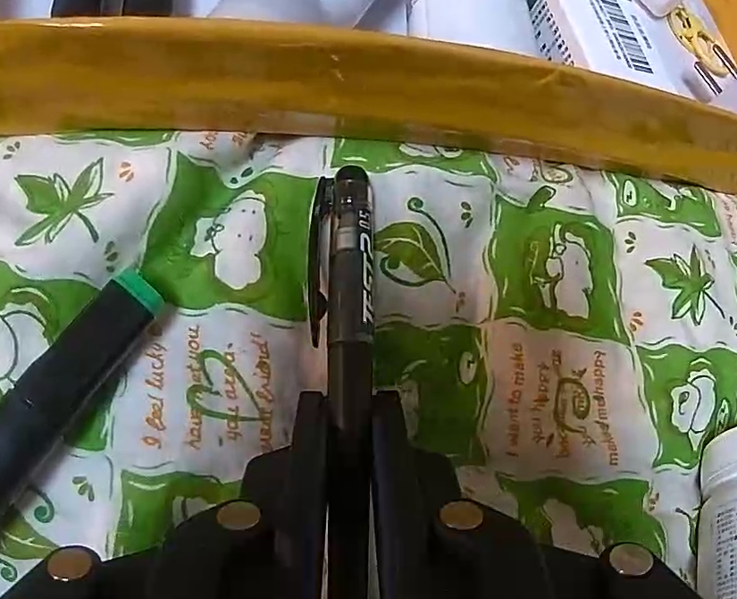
Verify: the point at [501, 595] has smaller depth from the camera than the black pen @ [348, 324]. Return a boolean. true
What's the range from the camera to the green-patterned bedspread @ [552, 252], in metres? Leave out the unit. 0.144
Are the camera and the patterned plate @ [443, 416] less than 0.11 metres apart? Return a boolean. patterned plate not visible
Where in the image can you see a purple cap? purple cap not found
